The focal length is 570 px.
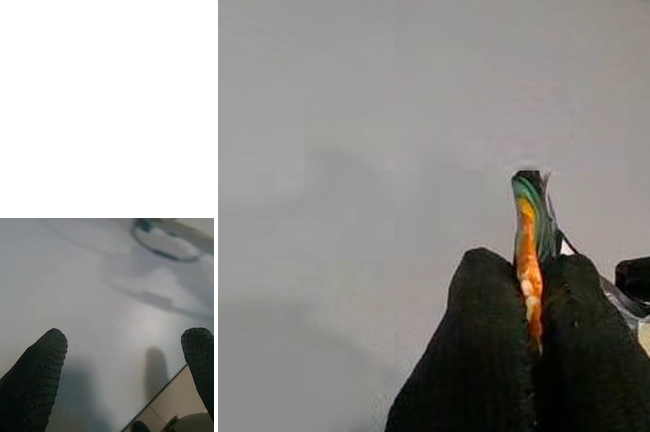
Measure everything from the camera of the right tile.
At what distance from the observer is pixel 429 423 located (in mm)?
60

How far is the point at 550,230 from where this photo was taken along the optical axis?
90 mm

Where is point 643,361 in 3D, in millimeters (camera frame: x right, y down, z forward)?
(25, 18, 66)

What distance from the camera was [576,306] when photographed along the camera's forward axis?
2.82 inches

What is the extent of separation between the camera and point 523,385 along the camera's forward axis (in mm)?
62

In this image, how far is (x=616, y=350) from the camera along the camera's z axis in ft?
0.214

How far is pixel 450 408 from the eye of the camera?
60 millimetres

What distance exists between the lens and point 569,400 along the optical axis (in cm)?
6.5

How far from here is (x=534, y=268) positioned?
7.9 cm

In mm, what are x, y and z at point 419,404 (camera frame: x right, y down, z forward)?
(-2, 21, 63)

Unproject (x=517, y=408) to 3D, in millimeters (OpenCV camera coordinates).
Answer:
(9, 21, 59)

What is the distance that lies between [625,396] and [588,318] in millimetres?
12

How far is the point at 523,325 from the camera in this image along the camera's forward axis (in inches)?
2.75
